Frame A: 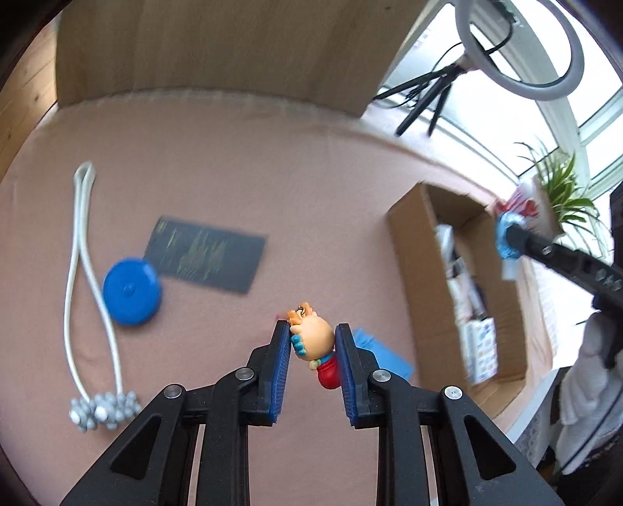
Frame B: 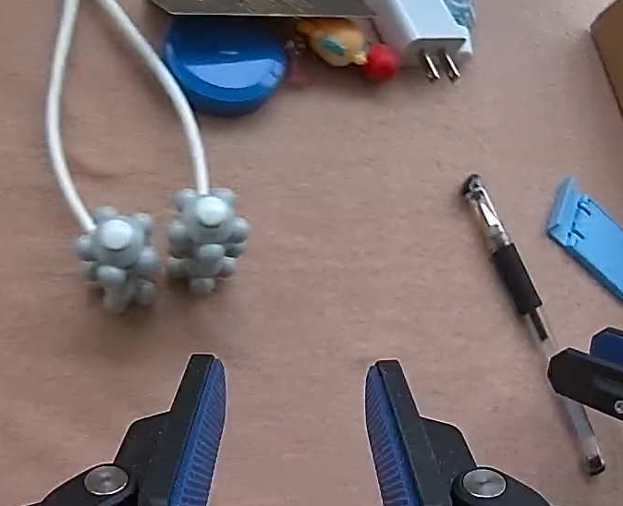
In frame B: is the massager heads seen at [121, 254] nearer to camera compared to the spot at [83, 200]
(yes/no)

yes

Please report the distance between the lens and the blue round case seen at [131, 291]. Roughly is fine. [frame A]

roughly 15 cm

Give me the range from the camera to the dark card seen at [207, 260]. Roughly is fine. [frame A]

roughly 19 cm

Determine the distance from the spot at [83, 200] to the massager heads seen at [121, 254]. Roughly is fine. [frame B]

roughly 5 cm

